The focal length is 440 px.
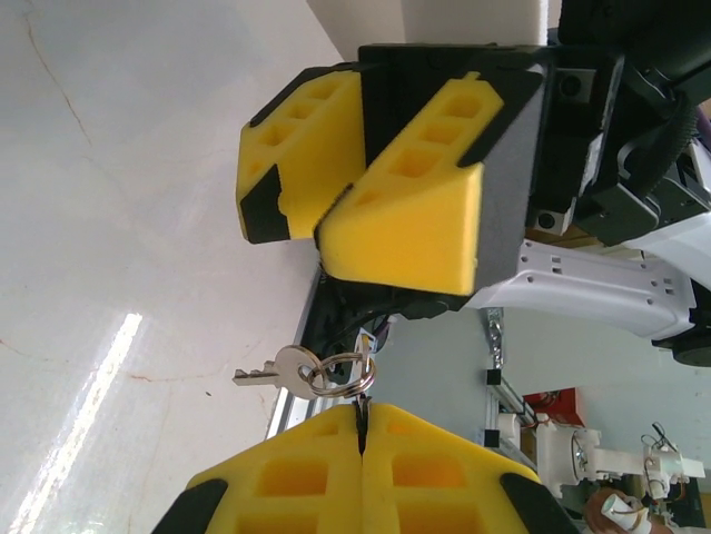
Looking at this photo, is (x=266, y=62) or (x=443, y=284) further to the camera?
(x=266, y=62)

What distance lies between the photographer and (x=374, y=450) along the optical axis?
0.232 feet

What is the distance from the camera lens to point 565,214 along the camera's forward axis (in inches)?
5.82

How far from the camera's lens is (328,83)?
14.2 centimetres

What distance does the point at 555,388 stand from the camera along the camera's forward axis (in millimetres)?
2645

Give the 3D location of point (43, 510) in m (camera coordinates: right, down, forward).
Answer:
(-0.155, 0.121, 0.217)

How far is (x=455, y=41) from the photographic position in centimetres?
15.2

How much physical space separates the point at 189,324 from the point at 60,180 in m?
0.117

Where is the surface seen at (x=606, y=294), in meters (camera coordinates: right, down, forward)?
(0.214, 0.023, 0.370)

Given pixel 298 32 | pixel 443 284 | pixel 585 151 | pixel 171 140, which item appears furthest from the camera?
pixel 298 32

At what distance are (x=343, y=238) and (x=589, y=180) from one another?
0.301ft

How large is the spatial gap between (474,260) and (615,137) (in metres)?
0.148

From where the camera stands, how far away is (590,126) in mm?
133

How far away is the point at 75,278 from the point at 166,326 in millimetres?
64

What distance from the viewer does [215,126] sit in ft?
1.136

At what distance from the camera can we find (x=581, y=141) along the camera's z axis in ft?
0.431

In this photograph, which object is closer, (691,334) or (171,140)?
(171,140)
